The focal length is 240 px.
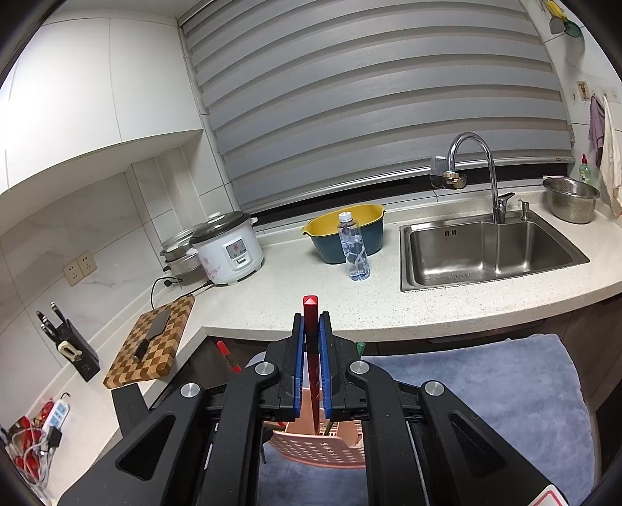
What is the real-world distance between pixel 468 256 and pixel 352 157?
1.947ft

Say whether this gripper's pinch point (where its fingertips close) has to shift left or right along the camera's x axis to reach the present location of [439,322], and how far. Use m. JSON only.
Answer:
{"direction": "right", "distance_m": 0.237}

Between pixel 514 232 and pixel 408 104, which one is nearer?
pixel 514 232

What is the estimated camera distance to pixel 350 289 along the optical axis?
60.5 cm

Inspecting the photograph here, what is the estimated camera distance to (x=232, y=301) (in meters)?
0.740

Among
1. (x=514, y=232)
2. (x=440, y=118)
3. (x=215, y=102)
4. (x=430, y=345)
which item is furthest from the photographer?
(x=215, y=102)

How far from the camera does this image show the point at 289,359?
0.086 meters

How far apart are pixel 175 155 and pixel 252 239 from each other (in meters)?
0.682

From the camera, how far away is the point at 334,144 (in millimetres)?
877

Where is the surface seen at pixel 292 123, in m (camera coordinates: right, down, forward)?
(-0.083, -0.570, 0.878)

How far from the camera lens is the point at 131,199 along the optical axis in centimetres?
94.1

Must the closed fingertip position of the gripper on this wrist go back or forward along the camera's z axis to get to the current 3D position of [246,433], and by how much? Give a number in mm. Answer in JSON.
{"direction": "back", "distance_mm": 81}

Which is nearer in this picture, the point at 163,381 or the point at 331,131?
the point at 163,381

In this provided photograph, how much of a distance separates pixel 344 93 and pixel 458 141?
48.4 cm

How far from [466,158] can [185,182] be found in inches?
51.12

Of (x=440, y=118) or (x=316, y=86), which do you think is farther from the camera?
(x=316, y=86)

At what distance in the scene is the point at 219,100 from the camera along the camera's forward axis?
0.897m

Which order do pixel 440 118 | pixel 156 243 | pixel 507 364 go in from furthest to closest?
pixel 156 243 > pixel 440 118 > pixel 507 364

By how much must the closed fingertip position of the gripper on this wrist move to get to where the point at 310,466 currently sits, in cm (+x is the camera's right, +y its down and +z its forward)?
(-0.5, 27.5, 13.9)

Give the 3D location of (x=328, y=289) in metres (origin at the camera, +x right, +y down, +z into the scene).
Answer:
(0.042, 0.072, 0.638)

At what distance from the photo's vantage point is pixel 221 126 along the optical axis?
0.965 metres

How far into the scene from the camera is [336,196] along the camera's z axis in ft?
3.354

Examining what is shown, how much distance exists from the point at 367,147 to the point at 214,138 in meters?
0.733

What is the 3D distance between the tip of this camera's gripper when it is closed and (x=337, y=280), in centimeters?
54.1

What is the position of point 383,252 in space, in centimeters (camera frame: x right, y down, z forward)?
(22.0, -2.9, 72.4)

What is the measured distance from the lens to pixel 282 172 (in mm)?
1001

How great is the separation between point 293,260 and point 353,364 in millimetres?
816
